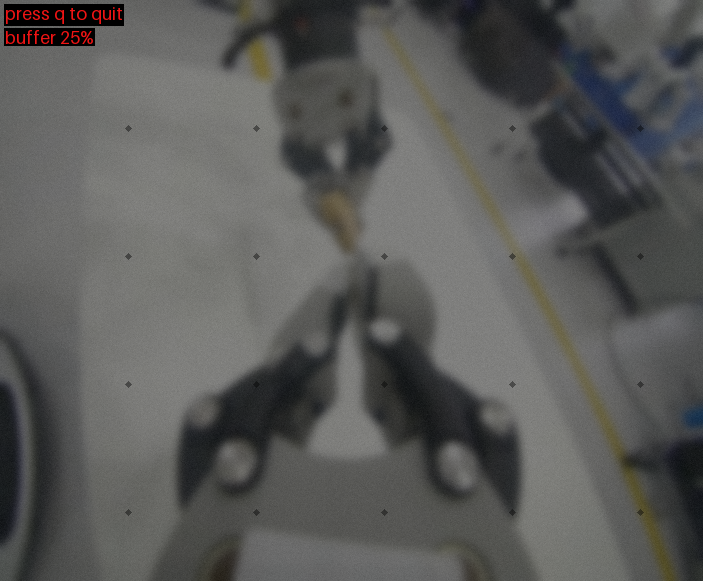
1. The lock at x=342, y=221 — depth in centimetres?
22 cm
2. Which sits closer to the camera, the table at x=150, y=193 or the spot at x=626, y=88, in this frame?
The table at x=150, y=193
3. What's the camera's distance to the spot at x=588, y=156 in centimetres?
230 cm
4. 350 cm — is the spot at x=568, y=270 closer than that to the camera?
Yes
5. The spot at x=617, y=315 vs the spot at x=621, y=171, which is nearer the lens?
The spot at x=621, y=171
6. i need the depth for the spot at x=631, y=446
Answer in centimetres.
181 cm
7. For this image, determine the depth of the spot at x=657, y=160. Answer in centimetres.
310 cm
